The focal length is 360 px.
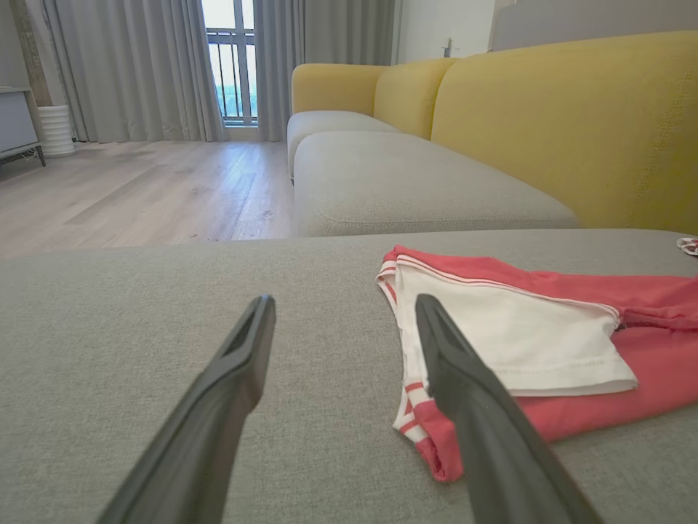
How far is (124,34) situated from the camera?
2995 mm

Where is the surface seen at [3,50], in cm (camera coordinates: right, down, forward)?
(-243.1, -149.7, 237.1)

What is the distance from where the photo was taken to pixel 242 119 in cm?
354.9

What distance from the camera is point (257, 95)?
3336mm

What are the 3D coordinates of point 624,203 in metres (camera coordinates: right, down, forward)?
(0.524, -0.112, 0.672)

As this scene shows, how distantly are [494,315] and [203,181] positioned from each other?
213.6cm

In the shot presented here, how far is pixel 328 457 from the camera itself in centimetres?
17.6

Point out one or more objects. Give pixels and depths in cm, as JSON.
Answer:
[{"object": "yellow sofa", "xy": [606, 124], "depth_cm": 70.2}]

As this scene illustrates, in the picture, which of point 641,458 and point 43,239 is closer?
point 641,458

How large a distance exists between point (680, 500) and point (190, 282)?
36.4cm

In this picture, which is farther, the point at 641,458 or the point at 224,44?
the point at 224,44

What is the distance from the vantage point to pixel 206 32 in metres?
3.11

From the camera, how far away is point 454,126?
54.07 inches

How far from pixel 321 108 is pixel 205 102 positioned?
137.3 cm

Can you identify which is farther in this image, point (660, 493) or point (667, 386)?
point (667, 386)

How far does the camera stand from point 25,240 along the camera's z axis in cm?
127.1

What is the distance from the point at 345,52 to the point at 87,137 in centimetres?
252.9

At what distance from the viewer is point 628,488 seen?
169 mm
